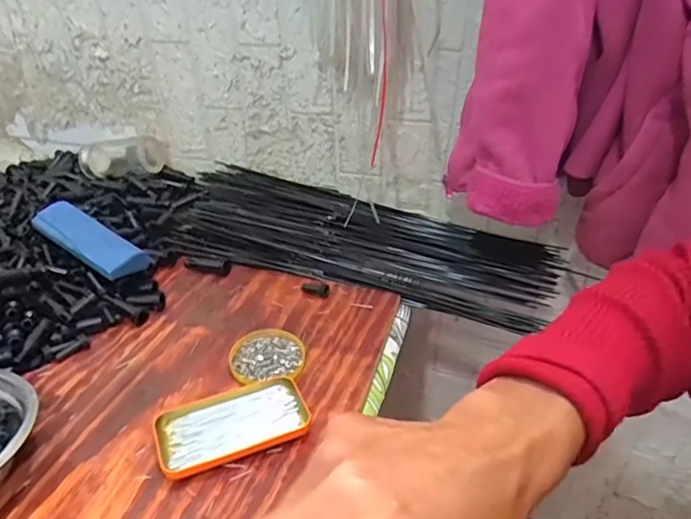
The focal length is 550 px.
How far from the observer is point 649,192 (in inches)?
24.36

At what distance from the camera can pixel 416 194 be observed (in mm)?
904

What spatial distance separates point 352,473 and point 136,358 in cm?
49.5

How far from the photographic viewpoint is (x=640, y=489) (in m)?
1.140

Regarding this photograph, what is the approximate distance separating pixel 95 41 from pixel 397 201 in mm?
583

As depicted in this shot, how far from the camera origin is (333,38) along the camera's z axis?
731 millimetres

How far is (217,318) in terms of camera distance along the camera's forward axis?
0.708 metres

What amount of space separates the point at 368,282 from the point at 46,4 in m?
0.727

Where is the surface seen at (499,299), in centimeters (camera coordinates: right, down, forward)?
(21.3, 5.5, 76.3)

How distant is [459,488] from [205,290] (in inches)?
23.29

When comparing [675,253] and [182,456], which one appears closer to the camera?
[675,253]

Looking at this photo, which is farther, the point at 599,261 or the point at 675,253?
the point at 599,261

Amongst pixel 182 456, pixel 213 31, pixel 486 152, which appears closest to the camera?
pixel 182 456

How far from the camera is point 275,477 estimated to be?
1.664ft

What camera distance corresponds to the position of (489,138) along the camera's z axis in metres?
0.645

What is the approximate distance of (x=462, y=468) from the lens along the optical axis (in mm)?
226

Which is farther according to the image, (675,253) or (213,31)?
(213,31)

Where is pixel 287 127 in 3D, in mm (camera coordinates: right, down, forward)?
(-97, -219, 914)

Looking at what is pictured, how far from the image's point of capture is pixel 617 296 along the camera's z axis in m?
0.322

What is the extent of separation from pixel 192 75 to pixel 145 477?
2.162ft

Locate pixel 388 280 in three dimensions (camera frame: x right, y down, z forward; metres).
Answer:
(0.062, 0.030, 0.788)

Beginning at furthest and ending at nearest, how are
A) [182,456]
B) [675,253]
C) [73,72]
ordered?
[73,72] > [182,456] > [675,253]

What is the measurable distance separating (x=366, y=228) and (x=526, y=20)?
0.393m
